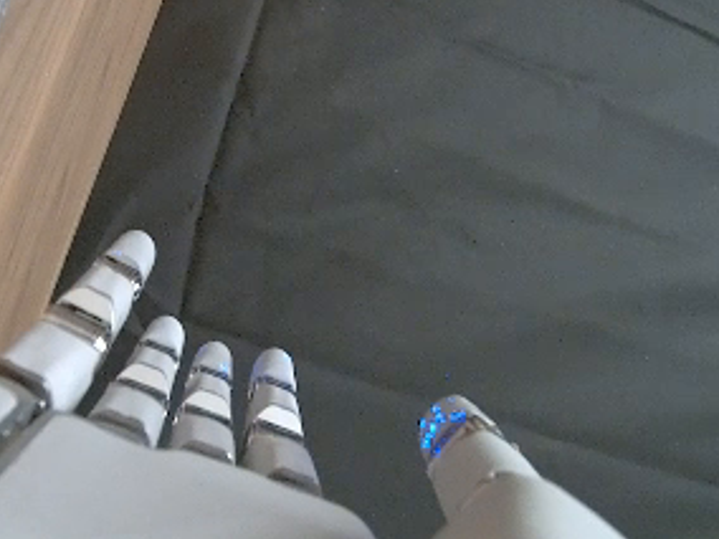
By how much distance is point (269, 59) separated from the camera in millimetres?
491

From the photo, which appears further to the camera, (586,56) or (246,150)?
(586,56)

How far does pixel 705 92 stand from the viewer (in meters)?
0.617

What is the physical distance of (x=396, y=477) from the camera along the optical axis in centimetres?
52.4

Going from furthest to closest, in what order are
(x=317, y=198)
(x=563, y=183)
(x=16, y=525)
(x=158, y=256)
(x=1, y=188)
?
(x=563, y=183) > (x=317, y=198) > (x=158, y=256) > (x=1, y=188) > (x=16, y=525)

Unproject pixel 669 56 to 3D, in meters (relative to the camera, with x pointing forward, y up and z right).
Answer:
(0.606, 0.176, 0.272)

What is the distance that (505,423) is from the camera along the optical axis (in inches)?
21.82

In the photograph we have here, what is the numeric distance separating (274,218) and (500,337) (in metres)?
0.232

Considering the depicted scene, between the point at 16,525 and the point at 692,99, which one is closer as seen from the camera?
the point at 16,525

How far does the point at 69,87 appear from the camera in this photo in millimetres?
308

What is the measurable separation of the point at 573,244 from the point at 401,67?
219 mm

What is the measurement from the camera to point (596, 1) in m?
0.584

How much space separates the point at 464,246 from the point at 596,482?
9.71 inches

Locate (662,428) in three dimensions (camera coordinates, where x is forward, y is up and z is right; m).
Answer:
(0.602, -0.145, 0.279)

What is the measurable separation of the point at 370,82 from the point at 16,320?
0.345 metres

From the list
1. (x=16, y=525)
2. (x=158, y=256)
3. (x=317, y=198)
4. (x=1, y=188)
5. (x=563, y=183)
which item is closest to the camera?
(x=16, y=525)

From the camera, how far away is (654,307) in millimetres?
601

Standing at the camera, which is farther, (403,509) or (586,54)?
(586,54)

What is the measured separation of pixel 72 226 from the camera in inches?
16.14

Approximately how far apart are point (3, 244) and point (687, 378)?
1.999 ft

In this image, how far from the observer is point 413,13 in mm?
531

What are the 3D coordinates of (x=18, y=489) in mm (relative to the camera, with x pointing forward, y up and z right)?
(55, -23, -38)

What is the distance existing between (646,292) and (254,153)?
38.9 centimetres
